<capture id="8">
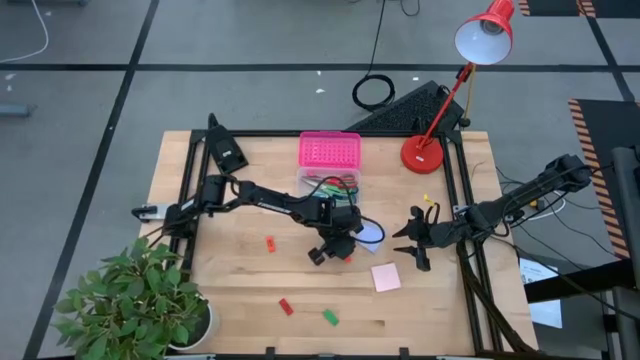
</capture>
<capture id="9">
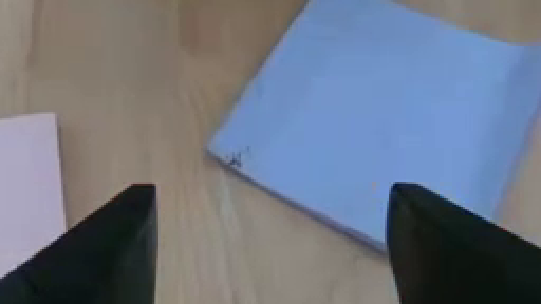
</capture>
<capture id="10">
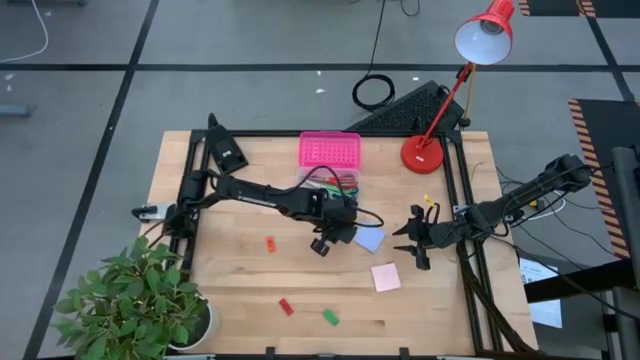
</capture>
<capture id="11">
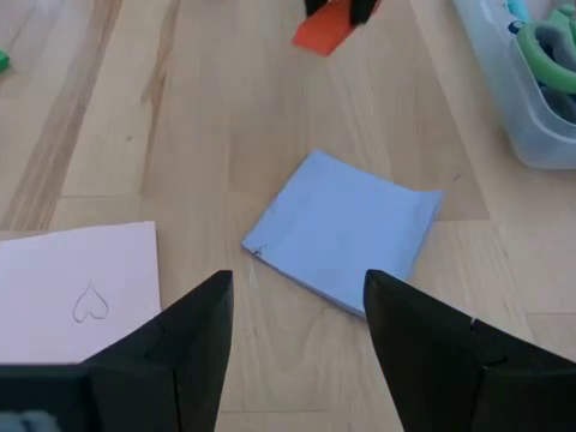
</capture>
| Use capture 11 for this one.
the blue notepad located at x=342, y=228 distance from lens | 199 millimetres. |
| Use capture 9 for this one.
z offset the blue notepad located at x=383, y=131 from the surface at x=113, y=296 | 121 millimetres. |
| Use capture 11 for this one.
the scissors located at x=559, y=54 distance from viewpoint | 233 millimetres. |
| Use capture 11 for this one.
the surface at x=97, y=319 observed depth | 160 millimetres. |
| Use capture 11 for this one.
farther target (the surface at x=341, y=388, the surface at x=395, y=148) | The surface at x=395, y=148. |
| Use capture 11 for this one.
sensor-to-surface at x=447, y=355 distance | 69 millimetres. |
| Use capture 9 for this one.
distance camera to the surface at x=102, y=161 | 195 millimetres. |
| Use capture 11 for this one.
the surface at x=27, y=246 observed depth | 176 millimetres. |
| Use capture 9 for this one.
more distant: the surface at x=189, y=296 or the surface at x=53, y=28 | The surface at x=53, y=28. |
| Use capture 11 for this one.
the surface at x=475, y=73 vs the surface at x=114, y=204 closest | The surface at x=114, y=204. |
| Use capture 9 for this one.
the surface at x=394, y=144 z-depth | 194 millimetres. |
